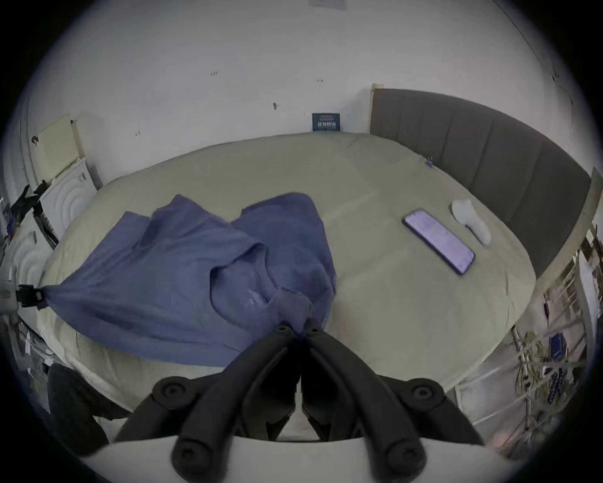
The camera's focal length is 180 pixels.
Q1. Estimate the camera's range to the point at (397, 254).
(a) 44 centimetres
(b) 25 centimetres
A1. b

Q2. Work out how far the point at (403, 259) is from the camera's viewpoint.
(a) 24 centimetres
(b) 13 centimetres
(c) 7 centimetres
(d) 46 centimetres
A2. a

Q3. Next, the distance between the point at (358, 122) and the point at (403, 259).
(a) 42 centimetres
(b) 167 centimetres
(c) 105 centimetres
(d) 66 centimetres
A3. c

